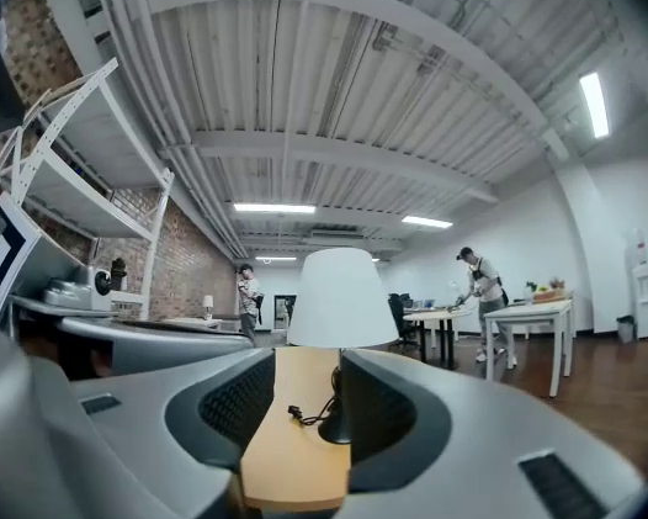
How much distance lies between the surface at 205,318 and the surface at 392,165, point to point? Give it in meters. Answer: 3.23m
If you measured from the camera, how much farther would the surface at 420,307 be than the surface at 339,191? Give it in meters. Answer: 0.64m
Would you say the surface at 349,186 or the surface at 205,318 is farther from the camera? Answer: The surface at 349,186
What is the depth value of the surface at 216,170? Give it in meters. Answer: 2.28m
